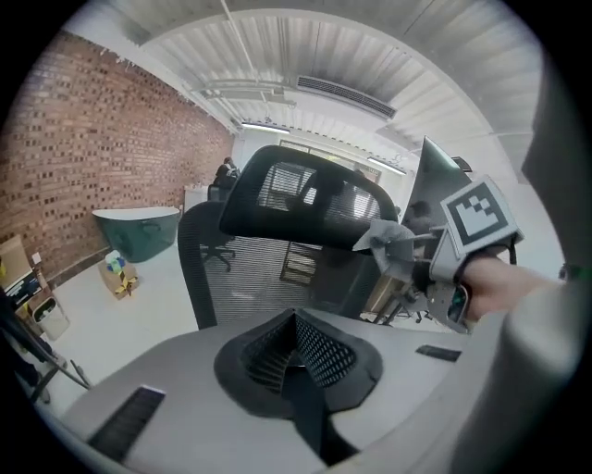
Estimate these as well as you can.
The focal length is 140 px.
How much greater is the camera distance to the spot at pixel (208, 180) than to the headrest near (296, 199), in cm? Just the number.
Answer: 259.7
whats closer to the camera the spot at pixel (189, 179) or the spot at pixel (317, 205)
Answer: spot at pixel (317, 205)
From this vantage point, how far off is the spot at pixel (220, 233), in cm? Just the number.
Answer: 22.0
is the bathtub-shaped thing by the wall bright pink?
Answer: no, it's dark green.
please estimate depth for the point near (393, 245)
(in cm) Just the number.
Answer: 20.2
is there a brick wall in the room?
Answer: yes, there's a brick wall on the left side.
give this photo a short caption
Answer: mesh office chair in a bright workspace
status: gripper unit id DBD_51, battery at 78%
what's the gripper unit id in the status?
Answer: DBD_51
